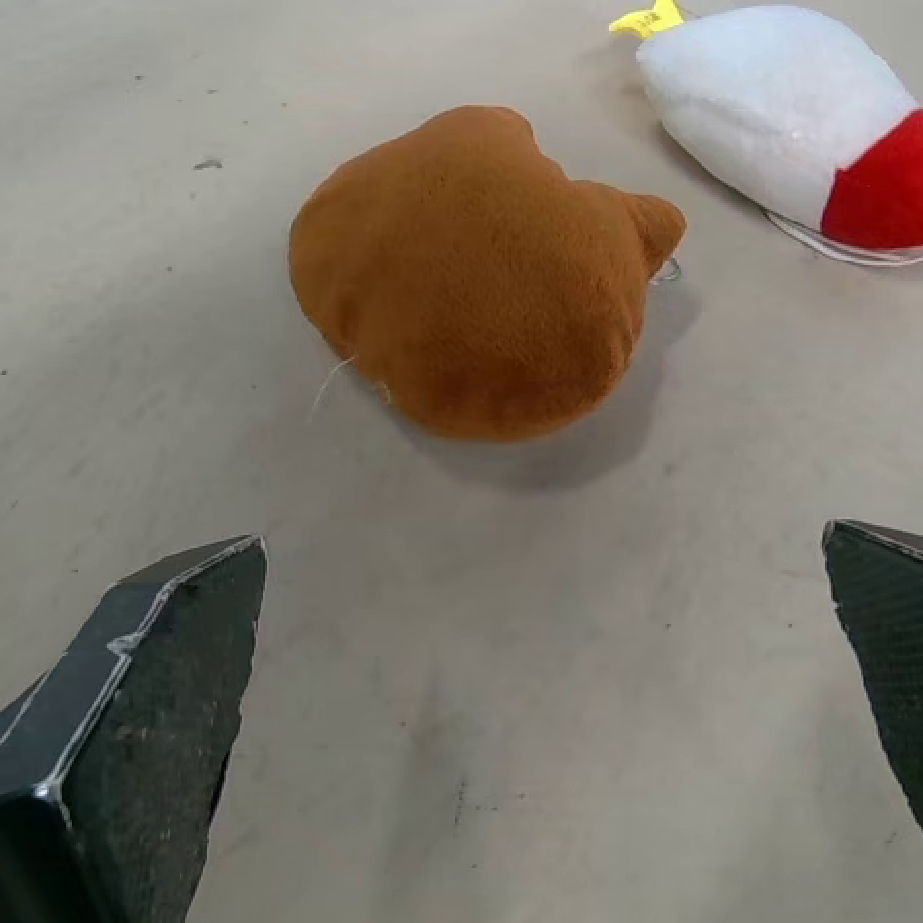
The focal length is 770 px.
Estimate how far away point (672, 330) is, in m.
0.205
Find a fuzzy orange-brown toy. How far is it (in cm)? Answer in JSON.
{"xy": [477, 278], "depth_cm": 15.9}
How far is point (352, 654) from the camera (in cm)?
15.3
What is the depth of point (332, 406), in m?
0.184
